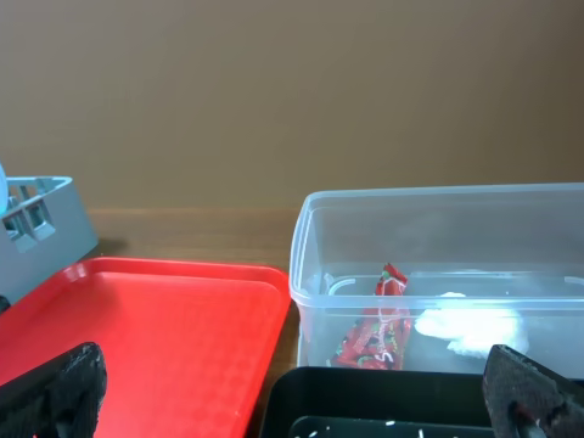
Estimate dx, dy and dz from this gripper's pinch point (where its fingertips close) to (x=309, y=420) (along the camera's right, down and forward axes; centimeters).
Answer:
(1.3, 11.2, 19.2)

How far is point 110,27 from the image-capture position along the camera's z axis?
22.28 inches

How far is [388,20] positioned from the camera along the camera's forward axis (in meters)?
0.503

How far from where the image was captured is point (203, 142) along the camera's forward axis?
0.620 meters

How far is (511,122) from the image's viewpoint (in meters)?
0.532

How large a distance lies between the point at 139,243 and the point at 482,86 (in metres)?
0.516

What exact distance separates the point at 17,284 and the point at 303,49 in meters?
0.455

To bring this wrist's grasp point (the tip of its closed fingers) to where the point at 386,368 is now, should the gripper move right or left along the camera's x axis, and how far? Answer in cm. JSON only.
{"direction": "right", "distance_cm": 6.7}

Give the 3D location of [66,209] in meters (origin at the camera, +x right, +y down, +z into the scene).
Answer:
(-0.294, -0.012, 0.513)

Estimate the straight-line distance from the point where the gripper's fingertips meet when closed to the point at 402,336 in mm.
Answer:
183

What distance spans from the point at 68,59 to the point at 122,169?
0.183m

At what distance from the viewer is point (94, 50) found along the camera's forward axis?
23.03 inches

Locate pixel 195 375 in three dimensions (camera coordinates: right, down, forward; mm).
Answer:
(-82, 132, 333)

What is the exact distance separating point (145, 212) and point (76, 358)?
24.33 inches

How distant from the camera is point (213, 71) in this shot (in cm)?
56.9

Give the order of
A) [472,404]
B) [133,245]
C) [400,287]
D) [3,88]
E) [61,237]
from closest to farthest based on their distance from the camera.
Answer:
[472,404], [400,287], [61,237], [133,245], [3,88]

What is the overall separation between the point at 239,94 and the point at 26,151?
1.326 feet

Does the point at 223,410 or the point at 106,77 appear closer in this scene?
the point at 223,410

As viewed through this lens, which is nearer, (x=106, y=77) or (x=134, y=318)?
(x=134, y=318)

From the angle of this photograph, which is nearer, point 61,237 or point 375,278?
point 375,278

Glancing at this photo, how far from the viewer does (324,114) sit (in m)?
0.570

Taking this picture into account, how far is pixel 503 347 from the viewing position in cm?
9.0

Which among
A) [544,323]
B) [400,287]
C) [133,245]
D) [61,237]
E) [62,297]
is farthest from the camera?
[133,245]

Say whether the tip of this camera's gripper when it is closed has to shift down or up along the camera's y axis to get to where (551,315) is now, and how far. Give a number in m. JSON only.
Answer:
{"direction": "down", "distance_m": 0.024}

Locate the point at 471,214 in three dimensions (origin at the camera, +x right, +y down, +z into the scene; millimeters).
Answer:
(180, -4, 394)

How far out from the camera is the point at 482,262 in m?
0.416

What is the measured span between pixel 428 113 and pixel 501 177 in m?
0.144
